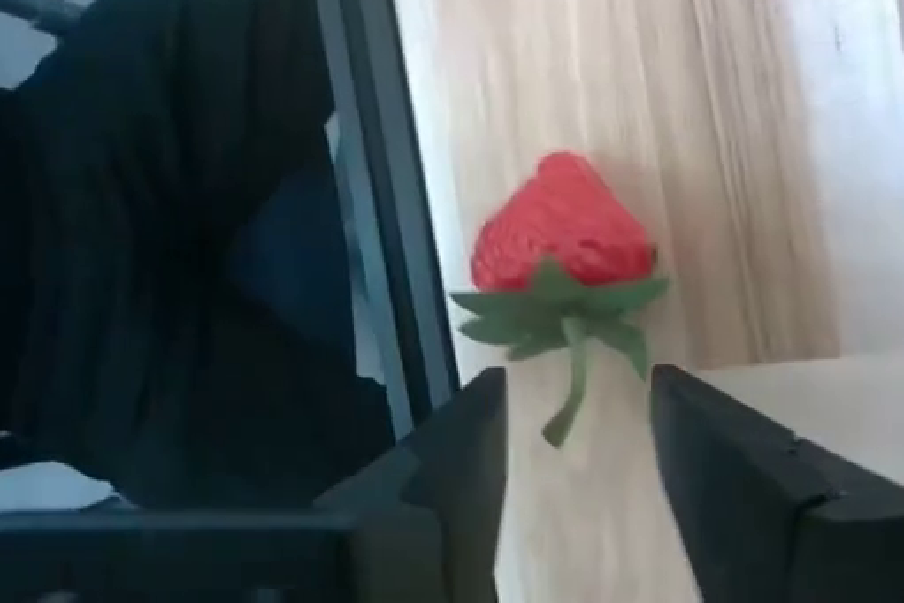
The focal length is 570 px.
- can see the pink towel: no
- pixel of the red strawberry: <561, 232>
